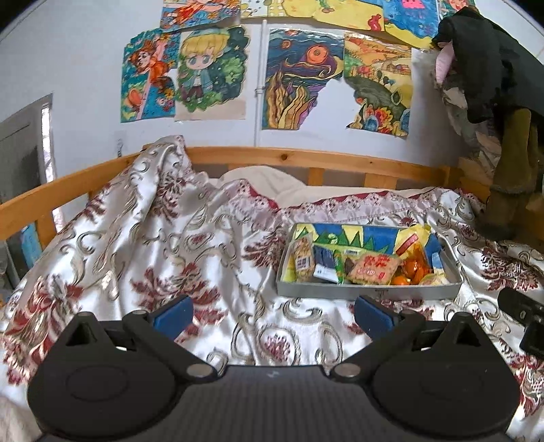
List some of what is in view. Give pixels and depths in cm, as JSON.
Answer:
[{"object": "orange candy bag", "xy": [413, 264], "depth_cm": 43.3}, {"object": "wooden rail", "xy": [306, 160], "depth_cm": 77.4}, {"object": "tan biscuit packet", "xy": [303, 260], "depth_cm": 46.6}, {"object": "green stick", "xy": [339, 265], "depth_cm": 46.4}, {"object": "pink cracker packet", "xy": [374, 269], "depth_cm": 43.5}, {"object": "blue packet", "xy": [323, 262], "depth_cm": 47.3}]

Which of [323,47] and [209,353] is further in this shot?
[323,47]

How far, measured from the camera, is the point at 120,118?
774 millimetres

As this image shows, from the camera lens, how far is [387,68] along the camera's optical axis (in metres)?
0.674

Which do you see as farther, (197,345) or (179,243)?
(179,243)

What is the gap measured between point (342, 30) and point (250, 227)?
74.8 centimetres

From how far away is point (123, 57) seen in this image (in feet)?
2.195

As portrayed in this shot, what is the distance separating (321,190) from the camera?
74.7 centimetres

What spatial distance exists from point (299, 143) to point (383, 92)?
0.363 meters

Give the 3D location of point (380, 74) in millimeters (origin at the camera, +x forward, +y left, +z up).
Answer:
(688, -371, 562)

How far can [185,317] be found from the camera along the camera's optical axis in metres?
0.121

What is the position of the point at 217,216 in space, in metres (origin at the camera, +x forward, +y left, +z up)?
(0.606, 0.139, 0.049)

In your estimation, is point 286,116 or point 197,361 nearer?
point 197,361

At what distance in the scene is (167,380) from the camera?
5.1cm

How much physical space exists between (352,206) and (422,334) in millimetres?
660

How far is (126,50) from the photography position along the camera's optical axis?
65.6 centimetres

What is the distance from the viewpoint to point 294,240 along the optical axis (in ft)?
2.005

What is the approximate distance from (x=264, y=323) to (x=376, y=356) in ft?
0.988
